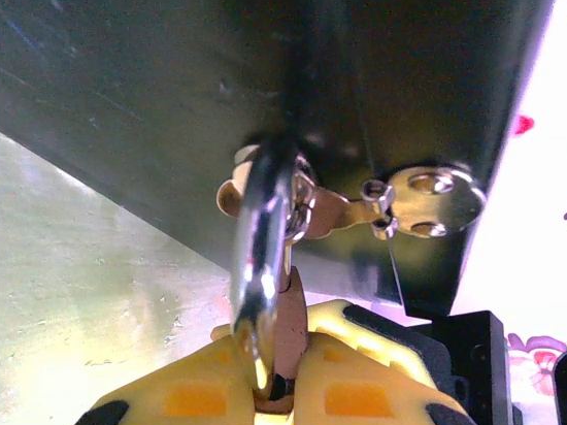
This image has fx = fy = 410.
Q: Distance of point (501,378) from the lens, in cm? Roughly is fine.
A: 14 cm
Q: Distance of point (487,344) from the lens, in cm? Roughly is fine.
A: 14 cm
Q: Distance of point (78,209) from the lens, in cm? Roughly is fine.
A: 9 cm
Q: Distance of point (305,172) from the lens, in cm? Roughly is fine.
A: 6 cm
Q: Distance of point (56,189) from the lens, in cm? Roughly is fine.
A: 9 cm
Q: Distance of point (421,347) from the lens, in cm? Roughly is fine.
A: 13 cm
